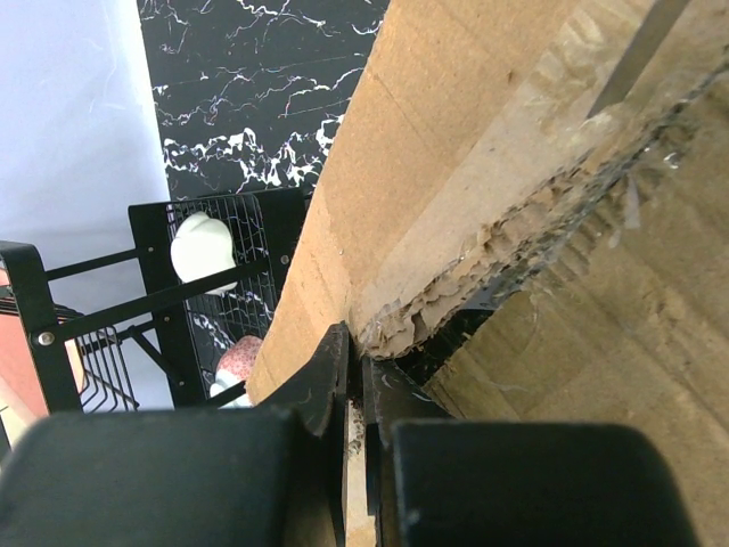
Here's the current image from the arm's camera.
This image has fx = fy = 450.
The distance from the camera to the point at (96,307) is 574 mm.
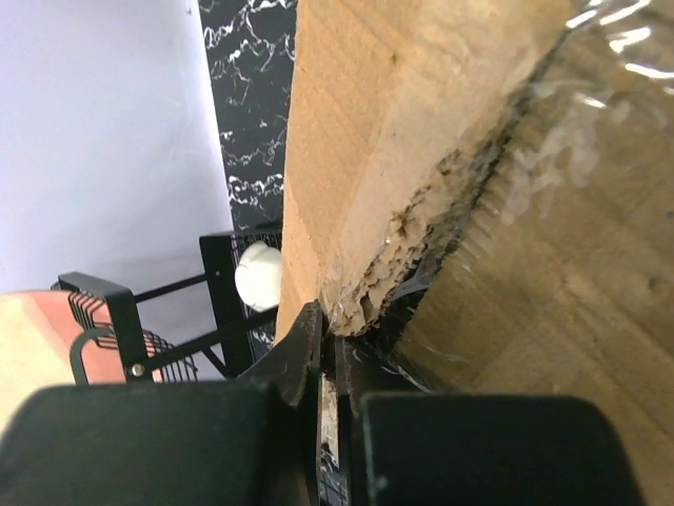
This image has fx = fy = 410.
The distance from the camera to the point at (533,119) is 68 mm.
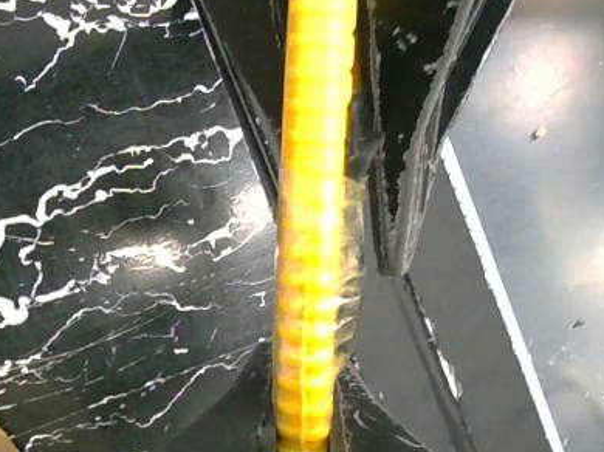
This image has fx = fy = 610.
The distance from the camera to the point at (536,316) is 457 mm.
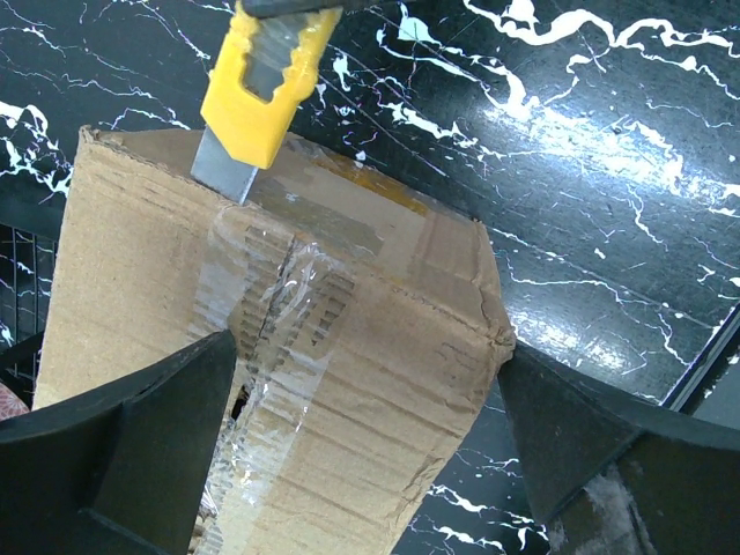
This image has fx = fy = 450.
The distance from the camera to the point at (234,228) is 131 mm.
